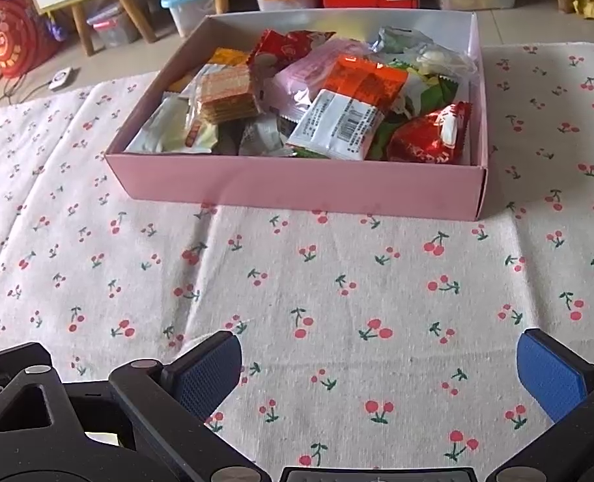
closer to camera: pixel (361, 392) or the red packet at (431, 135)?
pixel (361, 392)
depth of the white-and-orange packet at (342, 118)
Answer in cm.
27.7
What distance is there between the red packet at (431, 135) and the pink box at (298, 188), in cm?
8.6
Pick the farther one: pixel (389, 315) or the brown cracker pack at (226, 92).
brown cracker pack at (226, 92)
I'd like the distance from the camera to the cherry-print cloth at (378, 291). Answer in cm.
26.1
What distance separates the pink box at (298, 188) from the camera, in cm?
28.9
